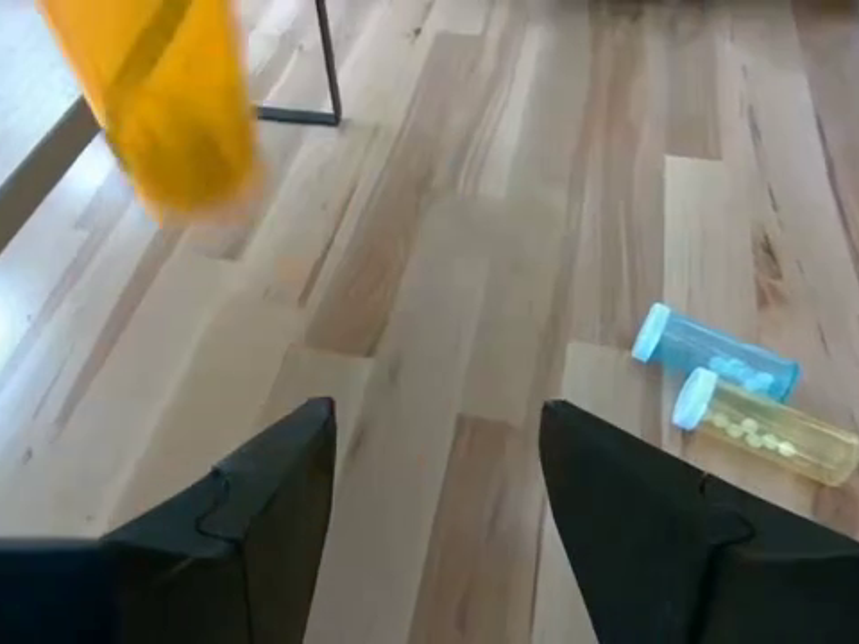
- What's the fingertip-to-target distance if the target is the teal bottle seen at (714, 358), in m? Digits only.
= 0.187
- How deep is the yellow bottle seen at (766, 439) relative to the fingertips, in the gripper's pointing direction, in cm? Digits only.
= 11.1
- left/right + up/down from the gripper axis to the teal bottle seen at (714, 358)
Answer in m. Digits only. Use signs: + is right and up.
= 0.126, -0.042
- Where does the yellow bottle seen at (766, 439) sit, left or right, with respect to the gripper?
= right
